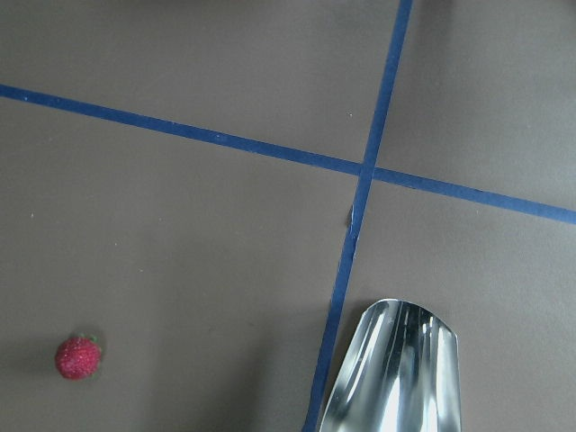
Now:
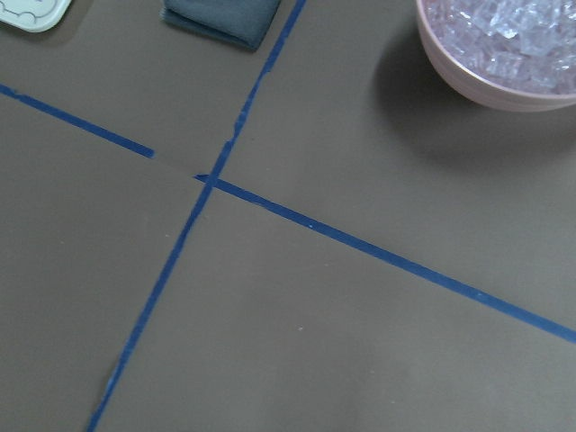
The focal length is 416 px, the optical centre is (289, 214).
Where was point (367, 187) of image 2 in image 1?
[81, 40]
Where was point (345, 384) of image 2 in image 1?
[89, 263]
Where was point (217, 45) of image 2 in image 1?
out of view
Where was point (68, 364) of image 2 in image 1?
out of view
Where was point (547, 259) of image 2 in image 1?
[283, 82]
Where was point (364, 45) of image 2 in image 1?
out of view
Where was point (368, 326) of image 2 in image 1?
[105, 195]
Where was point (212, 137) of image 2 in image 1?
out of view
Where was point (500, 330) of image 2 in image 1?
[244, 169]
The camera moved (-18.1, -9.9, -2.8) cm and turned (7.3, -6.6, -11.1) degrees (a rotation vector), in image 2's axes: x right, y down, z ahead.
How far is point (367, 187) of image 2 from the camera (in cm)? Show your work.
In image 1: (81, 40)
Lens distortion: small
With the camera's turn undone = (81, 40) rotated by (-7.3, 6.6, 11.1) degrees = (174, 77)
Parallax in x = 174 - 367 = -193 px
Pixels from centre = 174 - 289 = -115 px
Depth = (focal length * move right - pixels from centre * move ahead) / parallax = (416 * (-18.1) - (-115) * (-2.8)) / (-193) = (-7529.6 - 322) / (-193) = -7851.6 / (-193) = 40.7 cm
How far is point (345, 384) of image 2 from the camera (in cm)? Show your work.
In image 1: (89, 263)
Lens distortion: small
With the camera's turn undone = (89, 263) rotated by (-7.3, 6.6, 11.1) degrees = (132, 280)
Parallax in x = 132 - 345 = -213 px
Pixels from centre = 132 - 289 = -157 px
Depth = (focal length * move right - pixels from centre * move ahead) / parallax = (416 * (-18.1) - (-157) * (-2.8)) / (-213) = (-7529.6 - 439.6) / (-213) = -7969.2 / (-213) = 37.4 cm
